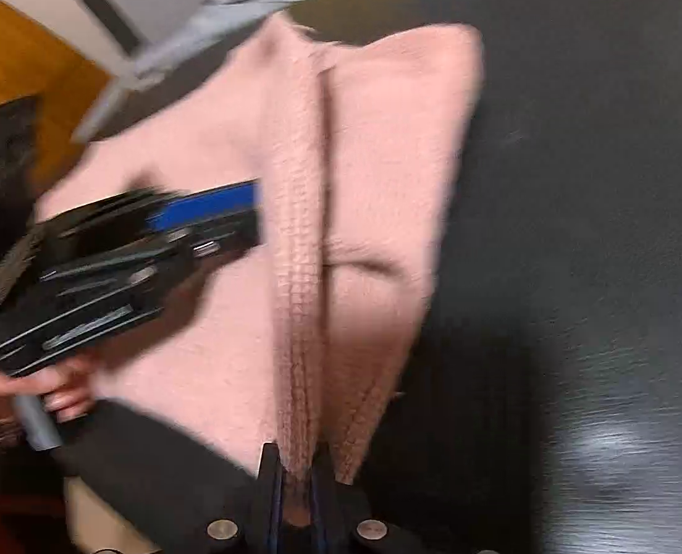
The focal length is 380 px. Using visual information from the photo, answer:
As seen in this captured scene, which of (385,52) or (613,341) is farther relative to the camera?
(385,52)

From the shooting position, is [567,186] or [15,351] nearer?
[15,351]

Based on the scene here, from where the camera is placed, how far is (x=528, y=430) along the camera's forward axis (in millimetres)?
112

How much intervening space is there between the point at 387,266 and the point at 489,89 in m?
0.137

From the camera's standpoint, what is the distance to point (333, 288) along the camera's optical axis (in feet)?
0.471

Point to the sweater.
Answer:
[355, 200]

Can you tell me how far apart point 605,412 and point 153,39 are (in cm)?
139.7

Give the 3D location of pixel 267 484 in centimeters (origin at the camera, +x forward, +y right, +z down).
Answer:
(8.4, -1.8, 5.2)

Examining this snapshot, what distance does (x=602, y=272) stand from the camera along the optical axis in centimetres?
12.9

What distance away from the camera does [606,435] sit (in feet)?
0.326

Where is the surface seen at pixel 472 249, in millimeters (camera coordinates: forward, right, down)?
(152, 55, -13)

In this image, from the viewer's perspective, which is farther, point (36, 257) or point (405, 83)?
point (405, 83)

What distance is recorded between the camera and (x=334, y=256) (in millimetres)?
146

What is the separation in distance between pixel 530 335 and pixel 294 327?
0.086 meters

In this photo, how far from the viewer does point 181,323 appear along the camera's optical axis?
6.89 inches

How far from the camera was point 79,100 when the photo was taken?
1.205 m

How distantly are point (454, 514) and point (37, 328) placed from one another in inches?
6.54

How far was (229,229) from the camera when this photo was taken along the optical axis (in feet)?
0.453
